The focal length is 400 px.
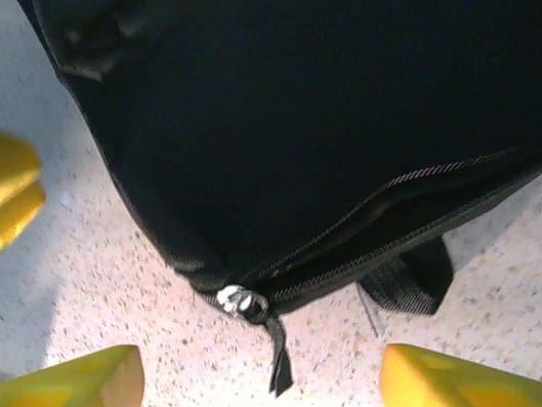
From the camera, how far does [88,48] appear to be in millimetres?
234

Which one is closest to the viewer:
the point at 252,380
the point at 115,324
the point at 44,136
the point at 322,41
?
the point at 322,41

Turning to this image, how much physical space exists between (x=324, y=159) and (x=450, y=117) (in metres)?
0.050

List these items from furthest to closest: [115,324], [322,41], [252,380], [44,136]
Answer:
[44,136] → [115,324] → [252,380] → [322,41]

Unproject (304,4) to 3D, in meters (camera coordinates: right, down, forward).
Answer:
(0.015, -0.089, 0.183)

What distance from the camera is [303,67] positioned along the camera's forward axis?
18.1 cm

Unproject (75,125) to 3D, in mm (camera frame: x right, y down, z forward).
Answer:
(-142, -56, 285)

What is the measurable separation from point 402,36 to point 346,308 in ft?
0.417

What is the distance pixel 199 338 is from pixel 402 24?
0.636ft

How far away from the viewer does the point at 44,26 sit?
228 millimetres

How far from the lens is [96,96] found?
0.236 metres

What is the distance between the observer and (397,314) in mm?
194

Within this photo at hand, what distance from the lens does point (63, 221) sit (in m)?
0.286

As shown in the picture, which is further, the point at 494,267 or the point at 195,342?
the point at 195,342

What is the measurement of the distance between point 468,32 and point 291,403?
19.2 centimetres

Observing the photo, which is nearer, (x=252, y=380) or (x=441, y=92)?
(x=441, y=92)

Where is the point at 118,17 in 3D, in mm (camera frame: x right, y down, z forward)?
(-88, -107, 229)

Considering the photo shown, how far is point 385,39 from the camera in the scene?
6.55 inches

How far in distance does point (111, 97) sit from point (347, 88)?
0.460 ft

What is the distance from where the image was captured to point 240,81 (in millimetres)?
194

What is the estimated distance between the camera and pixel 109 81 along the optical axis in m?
0.236

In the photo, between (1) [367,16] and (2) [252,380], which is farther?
(2) [252,380]

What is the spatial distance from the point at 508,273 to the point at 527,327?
24mm
